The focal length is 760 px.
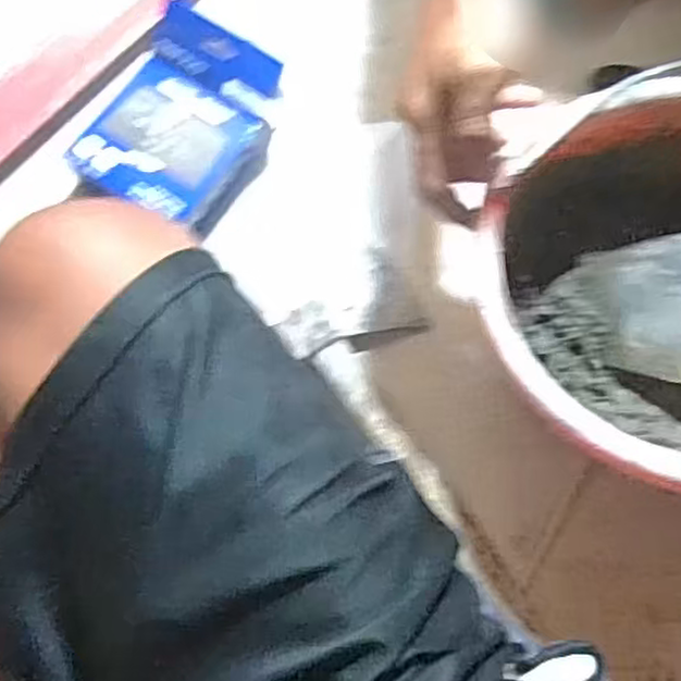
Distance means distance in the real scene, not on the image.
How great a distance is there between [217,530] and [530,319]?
27.3cm

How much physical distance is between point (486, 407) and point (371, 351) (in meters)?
0.09

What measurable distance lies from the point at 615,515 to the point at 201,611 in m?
0.32

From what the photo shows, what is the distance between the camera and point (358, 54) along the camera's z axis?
651 millimetres

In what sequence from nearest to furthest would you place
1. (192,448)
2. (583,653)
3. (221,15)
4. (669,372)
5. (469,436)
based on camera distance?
(192,448)
(583,653)
(669,372)
(469,436)
(221,15)

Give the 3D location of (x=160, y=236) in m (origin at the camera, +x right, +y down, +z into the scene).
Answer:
(-0.101, -0.058, 0.415)

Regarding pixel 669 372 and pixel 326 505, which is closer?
pixel 326 505

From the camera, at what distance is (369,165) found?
2.057 feet

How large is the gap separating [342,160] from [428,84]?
23.1 cm

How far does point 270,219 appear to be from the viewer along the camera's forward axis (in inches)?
23.89

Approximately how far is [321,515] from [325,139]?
0.35m

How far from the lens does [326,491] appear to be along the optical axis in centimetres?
39.8

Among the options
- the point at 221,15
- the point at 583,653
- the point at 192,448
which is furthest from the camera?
the point at 221,15

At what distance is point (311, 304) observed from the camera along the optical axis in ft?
1.84

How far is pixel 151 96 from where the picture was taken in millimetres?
561

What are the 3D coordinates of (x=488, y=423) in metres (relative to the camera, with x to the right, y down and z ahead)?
(0.107, 0.060, 0.575)

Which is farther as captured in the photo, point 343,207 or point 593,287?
point 343,207

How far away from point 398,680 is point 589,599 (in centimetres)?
22.8

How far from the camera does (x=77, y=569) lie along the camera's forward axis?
38.4 cm

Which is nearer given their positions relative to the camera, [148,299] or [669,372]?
[148,299]

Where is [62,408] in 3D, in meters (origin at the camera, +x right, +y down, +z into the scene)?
(-0.139, 0.034, 0.373)

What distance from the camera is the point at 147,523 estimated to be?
0.38 metres

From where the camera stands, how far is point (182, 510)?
375mm
